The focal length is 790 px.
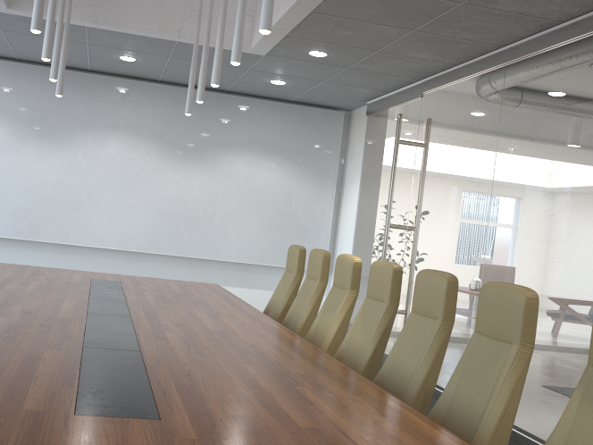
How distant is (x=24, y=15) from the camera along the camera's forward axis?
331 inches

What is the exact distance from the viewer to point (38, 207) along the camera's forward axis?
11.2m

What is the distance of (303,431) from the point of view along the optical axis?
100 inches

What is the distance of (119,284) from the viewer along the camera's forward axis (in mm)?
6854

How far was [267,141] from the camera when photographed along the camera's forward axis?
1194cm

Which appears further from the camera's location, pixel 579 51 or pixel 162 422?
pixel 579 51

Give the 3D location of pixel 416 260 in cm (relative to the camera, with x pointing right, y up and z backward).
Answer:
(138, -44, -914)

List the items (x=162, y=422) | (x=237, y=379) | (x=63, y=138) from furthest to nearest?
(x=63, y=138)
(x=237, y=379)
(x=162, y=422)

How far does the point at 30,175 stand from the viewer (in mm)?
11120

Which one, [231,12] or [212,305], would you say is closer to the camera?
[212,305]

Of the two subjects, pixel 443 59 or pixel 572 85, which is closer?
pixel 572 85

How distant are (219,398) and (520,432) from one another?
4.46 m

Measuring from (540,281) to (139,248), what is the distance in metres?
6.53

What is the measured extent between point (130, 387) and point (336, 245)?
9543 millimetres

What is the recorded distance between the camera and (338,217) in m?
12.4

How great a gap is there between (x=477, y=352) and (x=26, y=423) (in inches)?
87.1

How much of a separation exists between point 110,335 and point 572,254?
381 cm

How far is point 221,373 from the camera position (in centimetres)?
334

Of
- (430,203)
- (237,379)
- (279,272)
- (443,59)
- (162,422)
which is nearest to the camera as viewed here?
(162,422)

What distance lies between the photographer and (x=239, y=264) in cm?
1208

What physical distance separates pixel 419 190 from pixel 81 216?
4.95m

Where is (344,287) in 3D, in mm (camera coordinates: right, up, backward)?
(352, -479, -5868)

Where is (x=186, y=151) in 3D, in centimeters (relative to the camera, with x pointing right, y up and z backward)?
(-163, 105, -1165)
